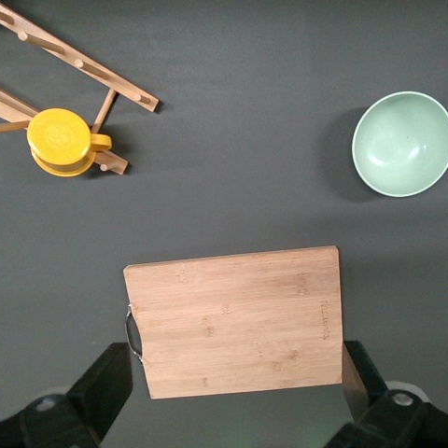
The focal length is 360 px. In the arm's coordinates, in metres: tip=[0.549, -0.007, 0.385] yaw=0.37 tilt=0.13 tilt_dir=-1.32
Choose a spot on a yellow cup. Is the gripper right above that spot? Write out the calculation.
Yellow cup: at (63, 145)
Going straight down, the gripper lands at: (257, 213)
Offset right in the image ~ -0.221 m
Offset up in the image ~ 0.106 m
Image right, in the arm's axes = (cos(yaw), sin(yaw)) = (cos(0.37), sin(0.37)) = (0.932, 0.362)
Image up, in the arm's axes = (-sin(yaw), cos(yaw)) = (-0.362, 0.932)
Move = offset right * image right + offset up * image up = -0.221 * (0.932, 0.362) + 0.106 * (-0.362, 0.932) = (-0.244, 0.019) m
Target = tip + move = (0.549, -0.007) + (-0.244, 0.019) = (0.305, 0.012) m
Length of the move = sqrt((-0.244)**2 + 0.019**2) = 0.245 m
Lined up (within 0.02 m)? 0.245 >= 0.02, so no
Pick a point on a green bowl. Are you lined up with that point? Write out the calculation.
Green bowl: at (403, 137)
Going straight down, the gripper lands at: (257, 213)
Offset right in the image ~ 0.210 m
Offset up in the image ~ 0.106 m
Image right, in the arm's axes = (cos(yaw), sin(yaw)) = (cos(0.37), sin(0.37)) = (0.932, 0.362)
Image up, in the arm's axes = (-sin(yaw), cos(yaw)) = (-0.362, 0.932)
Move = offset right * image right + offset up * image up = 0.210 * (0.932, 0.362) + 0.106 * (-0.362, 0.932) = (0.157, 0.175) m
Target = tip + move = (0.549, -0.007) + (0.157, 0.175) = (0.706, 0.168) m
Length of the move = sqrt(0.157**2 + 0.175**2) = 0.235 m
Lined up (within 0.02 m)? 0.235 >= 0.02, so no
